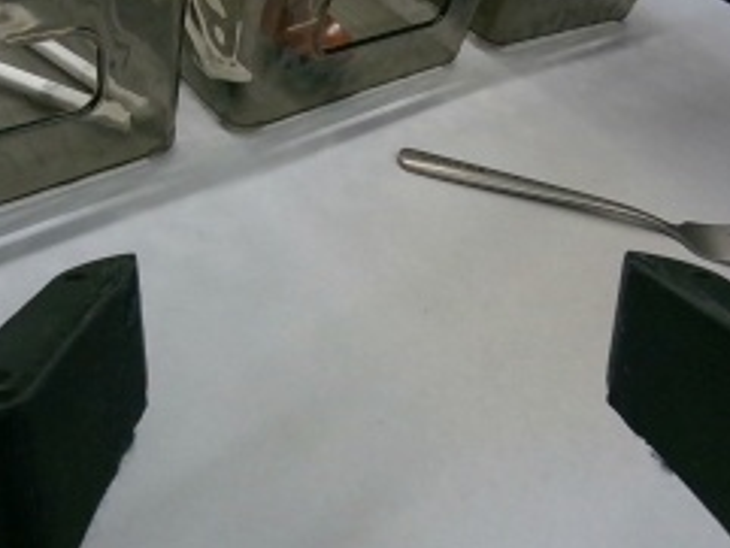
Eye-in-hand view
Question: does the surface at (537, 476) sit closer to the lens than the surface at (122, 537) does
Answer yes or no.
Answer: No

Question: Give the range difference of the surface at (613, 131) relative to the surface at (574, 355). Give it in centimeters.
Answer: 10.9 cm

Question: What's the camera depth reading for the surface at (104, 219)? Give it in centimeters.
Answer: 22.3 cm

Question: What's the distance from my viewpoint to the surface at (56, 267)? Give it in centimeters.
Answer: 20.6 cm

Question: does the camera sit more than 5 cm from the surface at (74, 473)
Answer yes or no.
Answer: Yes

